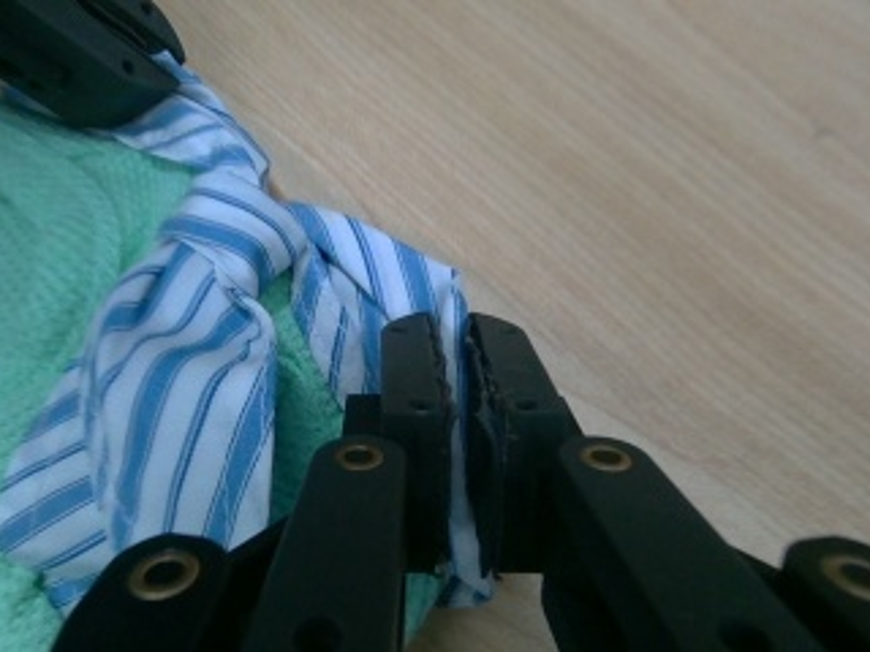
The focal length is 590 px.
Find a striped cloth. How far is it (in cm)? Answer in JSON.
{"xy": [142, 463], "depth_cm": 9.4}
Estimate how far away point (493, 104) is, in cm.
13.8
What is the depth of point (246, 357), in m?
0.098
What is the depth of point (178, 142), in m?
0.123
